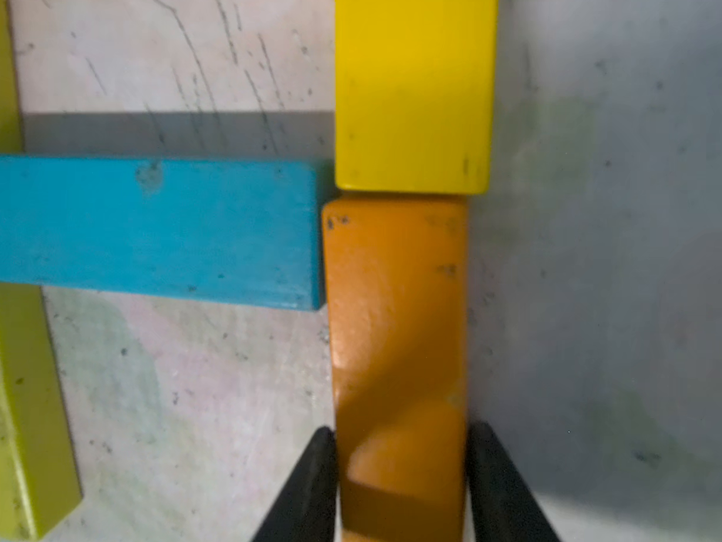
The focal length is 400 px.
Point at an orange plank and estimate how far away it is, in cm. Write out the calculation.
Position in the image: (396, 241)
Opposite edges: (333, 376), (466, 376)
Span in the image = 466 - 333 = 133 px
Physical span ≈ 2.7 cm
Distance from the camera = focal length × physical span / span in the image = 400 × 2.7 / 133 = 8.1 cm
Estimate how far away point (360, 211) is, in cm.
7.9
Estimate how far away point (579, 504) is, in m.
0.095
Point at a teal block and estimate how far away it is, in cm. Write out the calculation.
Position in the image: (192, 229)
Opposite edges: (148, 294), (151, 159)
Span in the image = √((151 - 148)² + (294 - 159)²) = 135 px
Physical span ≈ 3.0 cm
Distance from the camera = focal length × physical span / span in the image = 400 × 3.0 / 135 = 8.9 cm
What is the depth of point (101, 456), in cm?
12.6
